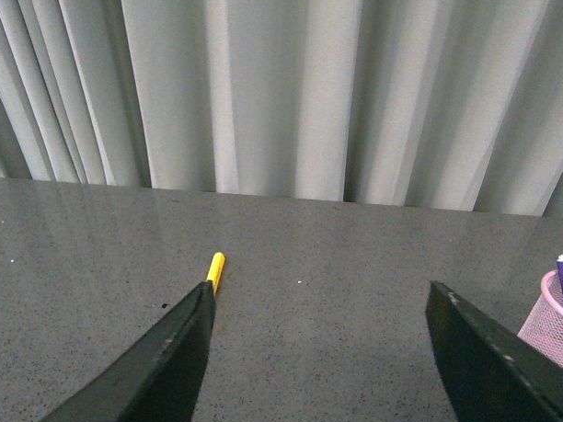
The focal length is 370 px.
### Estimate depth: the point at (502,95).
[a] 101.1 centimeters [b] 54.6 centimeters
b

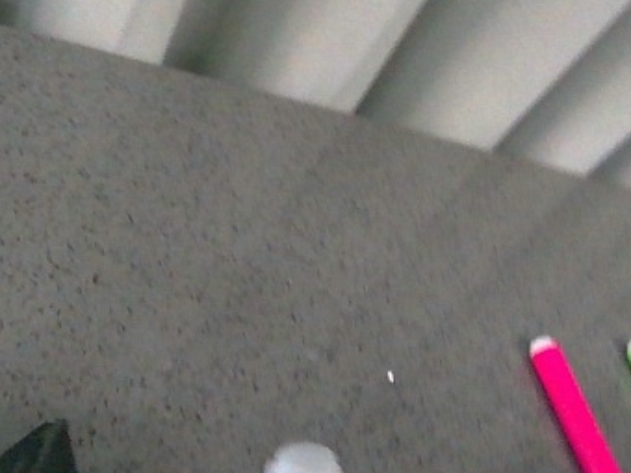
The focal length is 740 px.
### Estimate depth: the point at (316,431).
[a] 14.4 centimeters [b] 29.8 centimeters [c] 6.9 centimeters [d] 62.0 centimeters
b

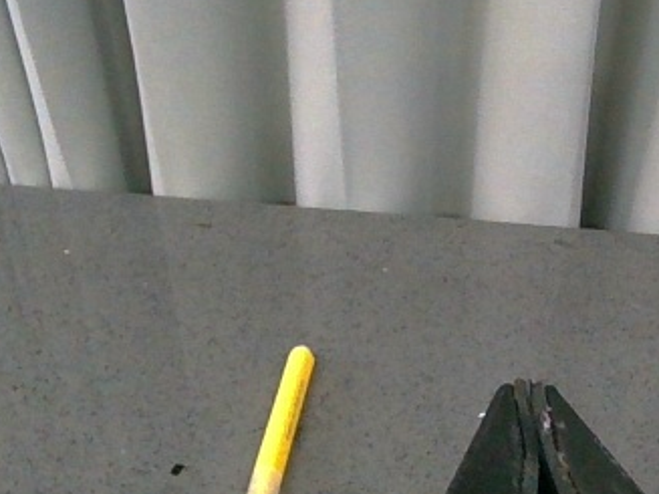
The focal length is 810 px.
### Estimate depth: the point at (279,57).
[a] 65.8 centimeters [b] 96.9 centimeters
a

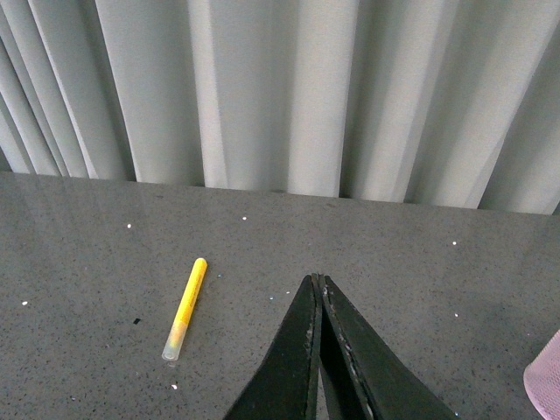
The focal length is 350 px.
### Estimate depth: the point at (45,340).
[a] 20.0 centimeters [b] 34.9 centimeters
b

